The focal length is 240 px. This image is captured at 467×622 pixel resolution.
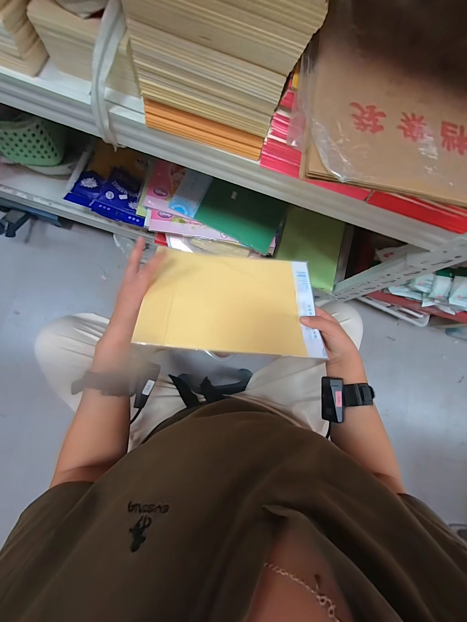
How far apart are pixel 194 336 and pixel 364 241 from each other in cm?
80.8

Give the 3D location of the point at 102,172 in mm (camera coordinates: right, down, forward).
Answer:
(-374, -396, 696)

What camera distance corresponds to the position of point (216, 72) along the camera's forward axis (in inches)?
11.67

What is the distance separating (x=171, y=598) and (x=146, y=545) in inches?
1.60

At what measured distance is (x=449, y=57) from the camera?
293 millimetres

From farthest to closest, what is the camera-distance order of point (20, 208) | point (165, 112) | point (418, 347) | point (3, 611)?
point (418, 347) > point (20, 208) > point (165, 112) > point (3, 611)

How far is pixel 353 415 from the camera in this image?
1.319 feet

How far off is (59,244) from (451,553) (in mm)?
1209

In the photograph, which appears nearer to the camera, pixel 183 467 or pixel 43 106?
pixel 183 467

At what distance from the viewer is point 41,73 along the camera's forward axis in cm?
36.8

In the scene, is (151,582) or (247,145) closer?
(151,582)

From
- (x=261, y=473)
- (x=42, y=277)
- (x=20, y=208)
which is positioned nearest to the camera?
(x=261, y=473)

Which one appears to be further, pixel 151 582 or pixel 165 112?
pixel 165 112

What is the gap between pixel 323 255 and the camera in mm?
855

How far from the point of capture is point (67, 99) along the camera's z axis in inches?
14.57

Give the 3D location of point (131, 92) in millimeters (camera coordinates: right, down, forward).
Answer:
(-160, -343, 384)

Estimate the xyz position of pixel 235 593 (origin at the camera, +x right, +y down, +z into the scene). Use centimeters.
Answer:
(0.1, 16.6, 14.3)

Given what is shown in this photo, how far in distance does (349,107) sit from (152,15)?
0.223 metres

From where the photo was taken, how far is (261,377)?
58.7 cm

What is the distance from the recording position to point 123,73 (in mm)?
360

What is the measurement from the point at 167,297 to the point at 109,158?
563 millimetres

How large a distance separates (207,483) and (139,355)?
0.224 meters

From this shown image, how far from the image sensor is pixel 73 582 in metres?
0.159
